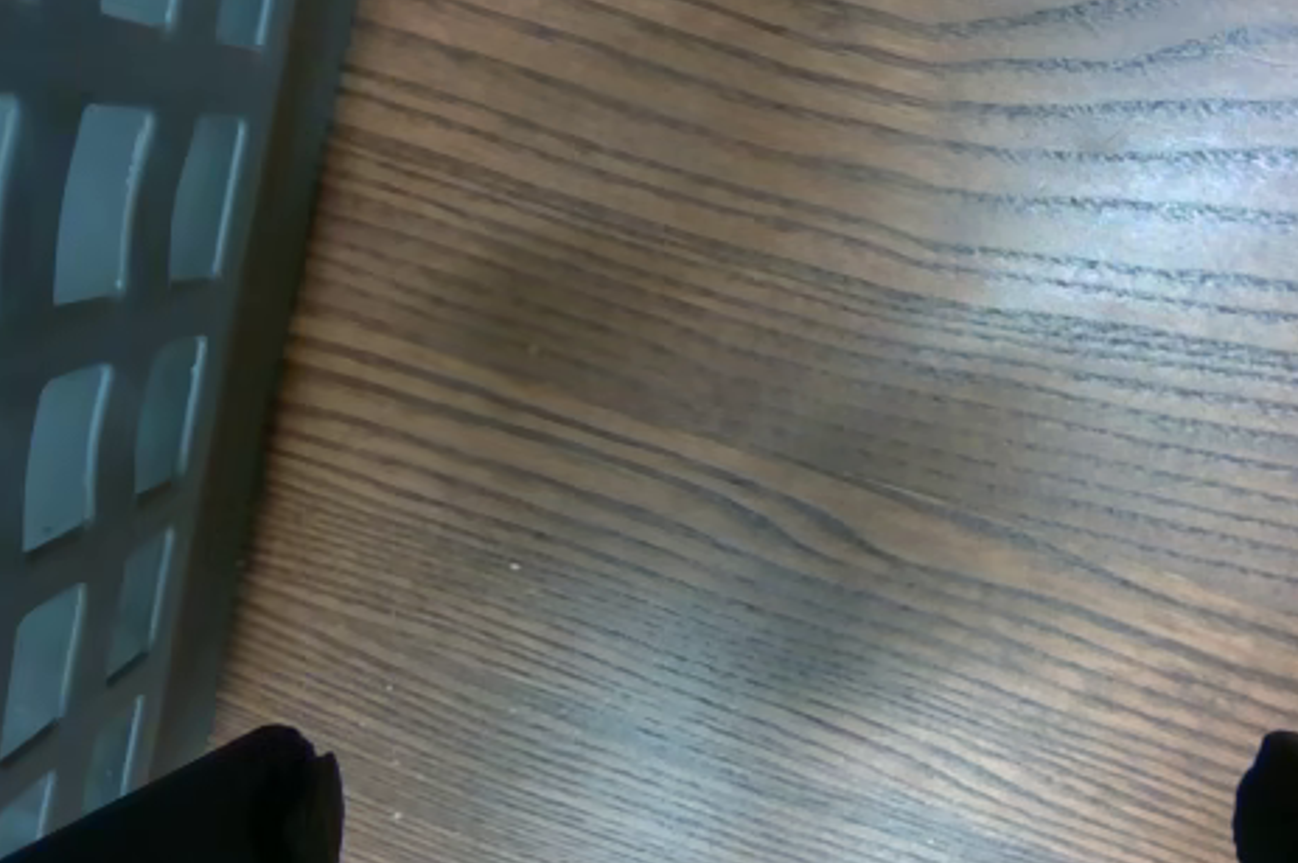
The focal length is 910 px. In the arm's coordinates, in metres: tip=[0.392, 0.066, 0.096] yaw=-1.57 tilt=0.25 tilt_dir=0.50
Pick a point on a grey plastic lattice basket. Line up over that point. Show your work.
Grey plastic lattice basket: pixel (96, 91)
Going straight down, the gripper lands at: (811, 505)
Gap right in the picture ≈ -0.081 m
Gap up in the picture ≈ 0.072 m
Picture right, in the arm's axes = (cos(yaw), sin(yaw)) = (cos(-1.57), sin(-1.57)) = (0.001, -1.000)
Picture up, in the arm's axes = (-sin(yaw), cos(yaw)) = (1.000, 0.001)
Move = gap right × picture right + gap up × picture up = -0.081 × (0.001, -1.000) + 0.072 × (1.000, 0.001) = (0.072, 0.081) m
New position = tip + move = (0.392, 0.066) + (0.072, 0.081) = (0.464, 0.147) m
Length of the move = √(0.072² + 0.081²) = 0.108 m
Lined up before moving (within 0.02 m)? 0.108 ≥ 0.02, so no
